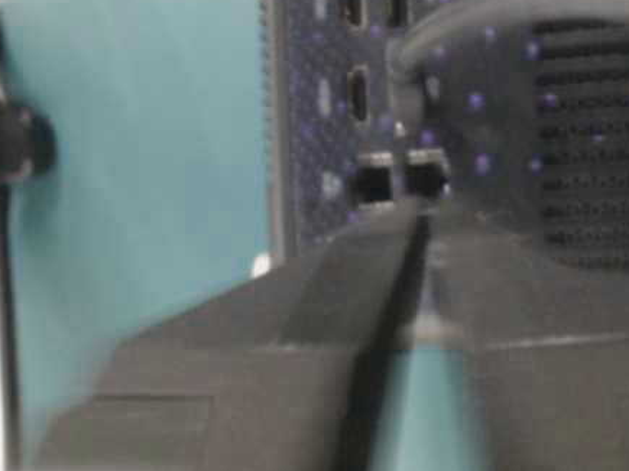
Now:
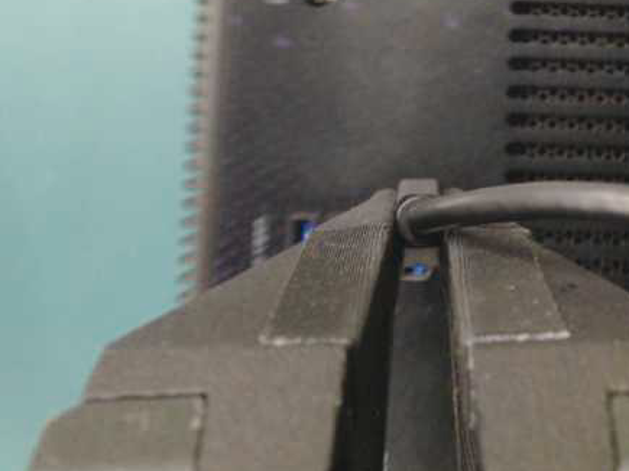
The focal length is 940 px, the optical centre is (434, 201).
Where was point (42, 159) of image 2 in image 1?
out of view
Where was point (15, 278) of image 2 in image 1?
[176, 93]
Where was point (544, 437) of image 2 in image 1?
moved
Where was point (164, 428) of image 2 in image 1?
on the gripper
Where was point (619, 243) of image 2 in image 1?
out of view
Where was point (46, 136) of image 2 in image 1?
out of view
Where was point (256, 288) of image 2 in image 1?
on the gripper
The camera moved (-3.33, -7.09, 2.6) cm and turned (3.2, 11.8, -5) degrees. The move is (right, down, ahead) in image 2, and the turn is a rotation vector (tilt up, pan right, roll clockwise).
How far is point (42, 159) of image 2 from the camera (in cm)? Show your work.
Match in image 1: out of view, so can't triangulate
Estimated depth ≈ 37.3 cm
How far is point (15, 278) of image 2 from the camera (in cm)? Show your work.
Match in image 1: (176, 93)
Lens distortion: small
Corrected for the turn = (176, 93) rotated by (-3.2, -11.8, 5) degrees = (-36, 107)
Shift in y = 107 - 278 = -171 px
Pixels from centre = 107 - 201 = -94 px
Depth = (focal length * move down - pixels from centre * move ahead) / shift = (940 * (-7.09) - (-94) * 2.6) / (-171) = (-6664.6 - (-244.4)) / (-171) = -6420.2 / (-171) = 37.5 cm
